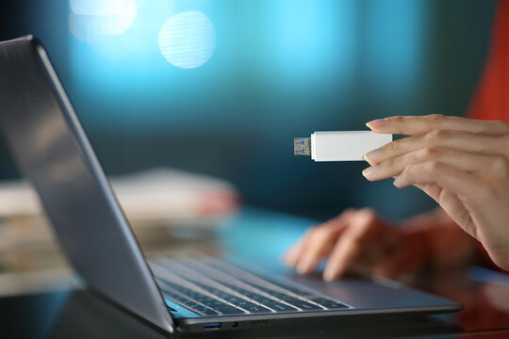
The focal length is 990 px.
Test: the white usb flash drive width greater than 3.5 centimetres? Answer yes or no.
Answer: No
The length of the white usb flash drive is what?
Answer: 5.4 centimetres
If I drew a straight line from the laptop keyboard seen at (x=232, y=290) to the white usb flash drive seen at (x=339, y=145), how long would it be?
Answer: 13.5 centimetres
